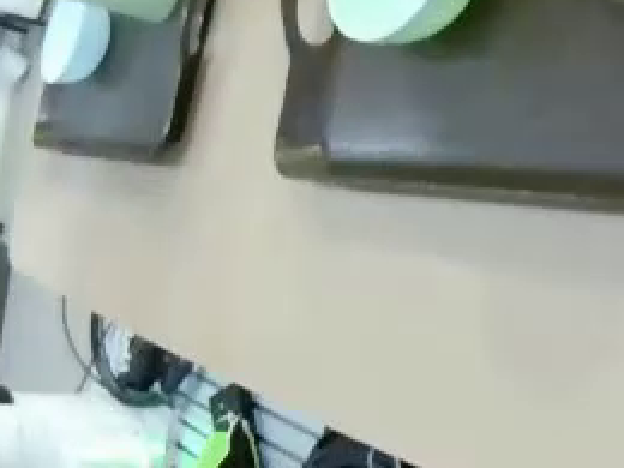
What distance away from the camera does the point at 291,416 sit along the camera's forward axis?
82.9cm

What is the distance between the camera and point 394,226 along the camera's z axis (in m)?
0.53

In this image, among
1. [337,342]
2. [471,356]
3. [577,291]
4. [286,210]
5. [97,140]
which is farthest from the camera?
[97,140]

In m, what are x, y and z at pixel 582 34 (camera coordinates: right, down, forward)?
(0.140, -0.105, 0.432)

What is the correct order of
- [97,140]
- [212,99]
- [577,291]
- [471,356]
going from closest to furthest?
[577,291] < [471,356] < [212,99] < [97,140]

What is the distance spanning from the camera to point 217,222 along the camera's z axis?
0.71 m

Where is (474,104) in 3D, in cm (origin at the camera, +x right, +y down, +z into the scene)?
(9.2, -7.5, 49.0)

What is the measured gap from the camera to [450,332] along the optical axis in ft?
1.59

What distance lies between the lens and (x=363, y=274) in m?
0.55

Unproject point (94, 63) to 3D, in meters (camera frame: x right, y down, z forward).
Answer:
(-0.244, -0.183, 0.932)

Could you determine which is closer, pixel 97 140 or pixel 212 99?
pixel 212 99

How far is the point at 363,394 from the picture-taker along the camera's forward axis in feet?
1.76

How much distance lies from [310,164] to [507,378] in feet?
0.70

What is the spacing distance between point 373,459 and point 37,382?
9.792 ft

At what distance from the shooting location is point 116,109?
90.0 centimetres

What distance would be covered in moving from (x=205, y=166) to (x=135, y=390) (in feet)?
1.31

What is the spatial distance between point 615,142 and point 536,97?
0.06 meters

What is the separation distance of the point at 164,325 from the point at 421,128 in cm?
33.7

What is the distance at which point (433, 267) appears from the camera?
50.2 cm

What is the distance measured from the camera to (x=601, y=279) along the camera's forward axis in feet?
1.33

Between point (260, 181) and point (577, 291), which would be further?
point (260, 181)

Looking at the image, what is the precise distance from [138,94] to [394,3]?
0.44 meters

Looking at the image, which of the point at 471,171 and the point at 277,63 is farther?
the point at 277,63
